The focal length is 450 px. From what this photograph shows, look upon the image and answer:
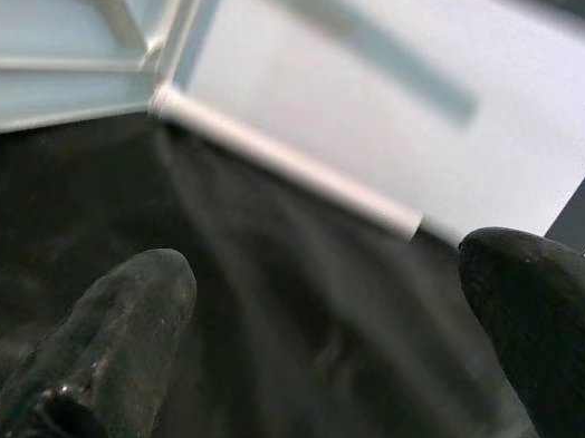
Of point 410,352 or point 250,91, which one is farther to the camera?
point 250,91

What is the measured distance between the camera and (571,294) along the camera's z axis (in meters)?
0.069

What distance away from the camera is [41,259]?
0.241 m

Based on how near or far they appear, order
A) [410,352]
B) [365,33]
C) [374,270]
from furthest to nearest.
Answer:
[365,33]
[374,270]
[410,352]

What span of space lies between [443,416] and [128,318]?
0.210 meters

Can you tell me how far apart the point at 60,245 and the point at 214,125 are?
327 millimetres

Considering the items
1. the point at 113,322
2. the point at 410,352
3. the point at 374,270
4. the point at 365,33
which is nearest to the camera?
the point at 113,322

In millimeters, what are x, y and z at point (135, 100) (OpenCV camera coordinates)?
(-182, -137, 515)

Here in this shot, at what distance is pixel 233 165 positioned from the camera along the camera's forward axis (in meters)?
0.499

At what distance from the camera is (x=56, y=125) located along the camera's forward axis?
41.6cm

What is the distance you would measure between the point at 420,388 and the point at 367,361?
31mm

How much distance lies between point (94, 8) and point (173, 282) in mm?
382

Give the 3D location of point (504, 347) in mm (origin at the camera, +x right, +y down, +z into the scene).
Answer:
(38, 23, 83)

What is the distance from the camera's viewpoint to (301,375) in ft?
0.738

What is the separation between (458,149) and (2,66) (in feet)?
1.753

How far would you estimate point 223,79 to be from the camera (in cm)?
63.3

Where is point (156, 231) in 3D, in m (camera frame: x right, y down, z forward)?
(-0.093, 0.008, 0.308)

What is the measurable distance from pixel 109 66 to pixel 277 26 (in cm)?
25.7

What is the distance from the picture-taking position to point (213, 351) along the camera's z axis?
0.219m

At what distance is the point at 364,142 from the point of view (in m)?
0.637

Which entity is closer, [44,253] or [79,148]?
[44,253]

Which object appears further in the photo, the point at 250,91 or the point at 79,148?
the point at 250,91

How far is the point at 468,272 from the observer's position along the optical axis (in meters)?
0.097
